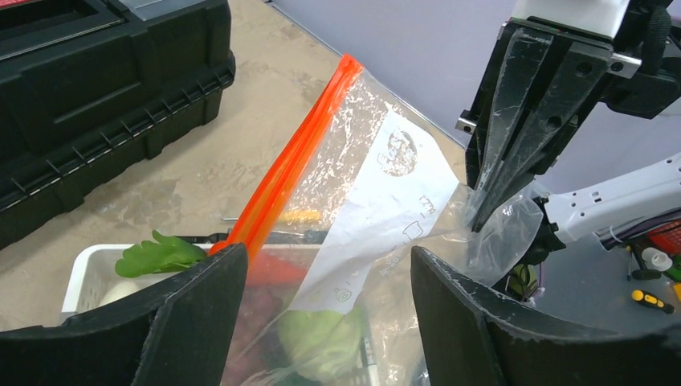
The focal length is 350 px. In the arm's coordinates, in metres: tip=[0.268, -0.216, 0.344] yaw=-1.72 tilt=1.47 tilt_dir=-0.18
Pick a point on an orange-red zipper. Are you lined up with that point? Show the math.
Orange-red zipper: at (289, 173)
Going straight down, the gripper lands at: (242, 371)
Offset right in the picture ≈ -0.018 m (measured parallel to the ground, though from here the point appears right of the landing spot)
Offset up in the picture ≈ 0.050 m
Picture right, in the arm's axes = (cos(yaw), sin(yaw)) = (cos(-1.72), sin(-1.72)) = (-0.149, -0.989)
Picture up, in the arm's axes = (-sin(yaw), cos(yaw)) = (0.989, -0.149)
Move = offset right × picture right + offset up × picture up = -0.018 × (-0.149, -0.989) + 0.050 × (0.989, -0.149) = (0.052, 0.010) m
Target = tip + move = (0.268, -0.216) + (0.052, 0.010) = (0.320, -0.206) m
Distance to move = √(0.052² + 0.010²) = 0.053 m
Lined up (within 0.02 m)? 0.053 ≥ 0.02, so no
